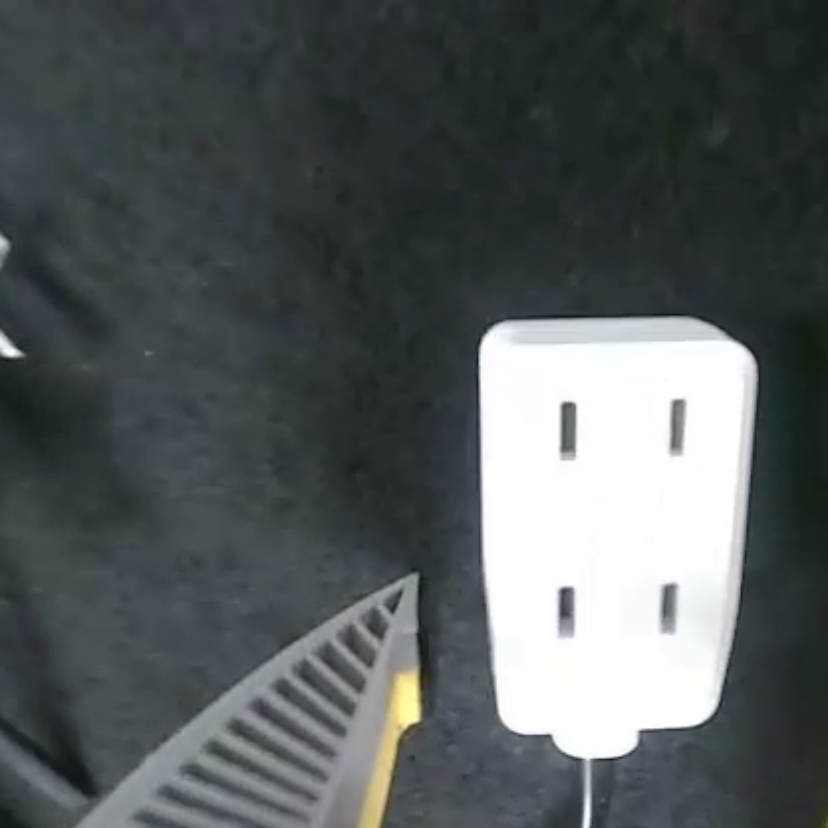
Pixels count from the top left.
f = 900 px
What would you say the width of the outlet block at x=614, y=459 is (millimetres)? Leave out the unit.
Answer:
32
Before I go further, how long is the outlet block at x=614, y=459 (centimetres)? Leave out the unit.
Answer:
5.9
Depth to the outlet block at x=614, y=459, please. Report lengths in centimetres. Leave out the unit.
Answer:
10.8
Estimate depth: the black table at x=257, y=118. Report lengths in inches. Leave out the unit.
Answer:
4.6
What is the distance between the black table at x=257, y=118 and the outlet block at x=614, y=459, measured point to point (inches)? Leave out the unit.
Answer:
2.5
